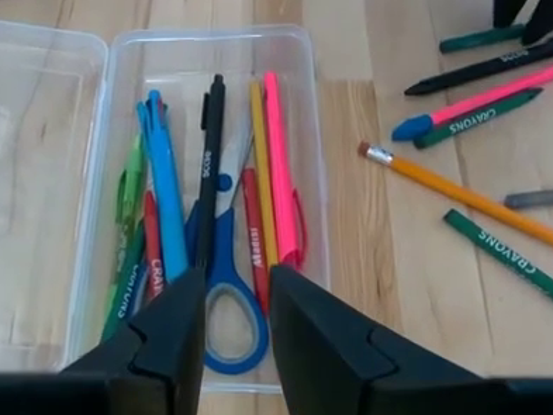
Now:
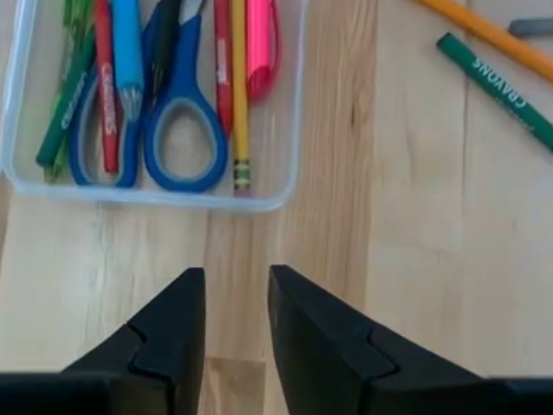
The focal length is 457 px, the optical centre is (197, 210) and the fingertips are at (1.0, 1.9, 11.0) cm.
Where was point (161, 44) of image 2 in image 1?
[202, 235]
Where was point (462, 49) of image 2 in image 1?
[467, 223]
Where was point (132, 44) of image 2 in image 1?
[177, 238]
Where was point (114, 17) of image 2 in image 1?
[161, 217]
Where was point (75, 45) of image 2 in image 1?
[127, 240]
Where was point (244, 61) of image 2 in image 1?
[275, 246]
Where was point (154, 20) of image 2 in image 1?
[194, 215]
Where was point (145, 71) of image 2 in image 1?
[190, 259]
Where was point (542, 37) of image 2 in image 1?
[537, 208]
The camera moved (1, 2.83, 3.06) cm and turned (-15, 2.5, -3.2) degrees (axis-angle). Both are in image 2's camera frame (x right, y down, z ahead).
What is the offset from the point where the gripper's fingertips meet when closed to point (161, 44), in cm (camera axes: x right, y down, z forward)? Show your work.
Same point in image 1: (202, 235)
Lens distortion: small
Without the rotation = (202, 235) rotated by (15, -2.5, 3.2) degrees = (184, 114)
Shift in y = 114 - 44 = 70 px
Pixels from centre = 114 - 210 = -96 px
Depth = (focal length × move down - pixels from centre × move ahead) / shift = (457 × 2.83 - (-96) × 3.06) / 70 = (1293.31 - (-293.76)) / 70 = 1587.07 / 70 = 22.7 cm
Right of the camera = (x - centre x) × depth / focal length = (161 - 197) × 22.7 / 457 = -1.8 cm
Down from the camera = (y - centre y) × depth / focal length = (44 - 210) × 22.7 / 457 = -8.2 cm
Offset = (right, down, depth) - fingertips = (-1.8, -8.2, 22.7) - (1.0, 1.9, 11.0) = (-2.8, -10.1, 11.7) cm
Is that point where the fingertips would close? no
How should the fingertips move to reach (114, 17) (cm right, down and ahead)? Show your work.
Same point in image 1: (161, 217)
Lens distortion: small
Without the rotation = (161, 217) rotated by (15, -2.5, 3.2) degrees = (142, 92)
Shift in y = 92 - 17 = 75 px
Pixels from centre = 92 - 210 = -118 px
Depth = (focal length × move down - pixels from centre × move ahead) / shift = (457 × 2.83 - (-118) × 3.06) / 75 = (1293.31 - (-361.08)) / 75 = 1654.39 / 75 = 22.1 cm
Right of the camera = (x - centre x) × depth / focal length = (114 - 197) × 22.1 / 457 = -4.0 cm
Down from the camera = (y - centre y) × depth / focal length = (17 - 210) × 22.1 / 457 = -9.3 cm
Offset = (right, down, depth) - fingertips = (-4.0, -9.3, 22.1) - (1.0, 1.9, 11.0) = (-5.0, -11.2, 11.1) cm
Is that point where the fingertips would close? no
